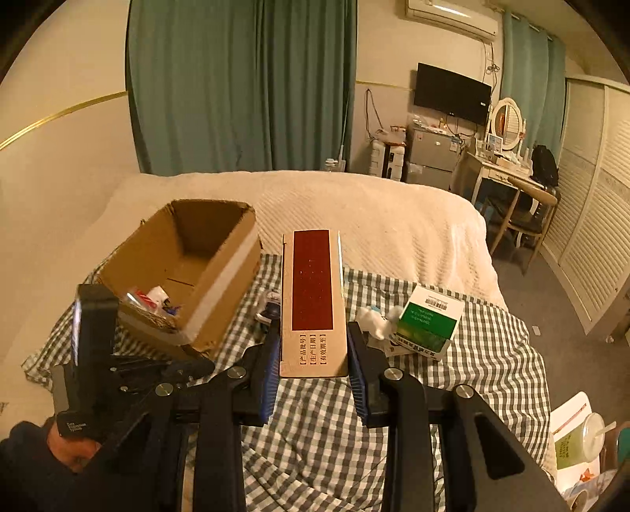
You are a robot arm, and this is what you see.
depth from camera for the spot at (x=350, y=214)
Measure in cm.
56.3 centimeters.
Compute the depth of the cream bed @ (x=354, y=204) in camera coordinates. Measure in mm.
582 millimeters.
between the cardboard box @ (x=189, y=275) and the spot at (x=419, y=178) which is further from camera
The spot at (x=419, y=178).
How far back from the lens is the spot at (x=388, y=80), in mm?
1568 millimeters.
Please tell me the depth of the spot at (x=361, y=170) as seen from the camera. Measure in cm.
212.9 centimeters.
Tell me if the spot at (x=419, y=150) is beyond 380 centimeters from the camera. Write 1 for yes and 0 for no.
0
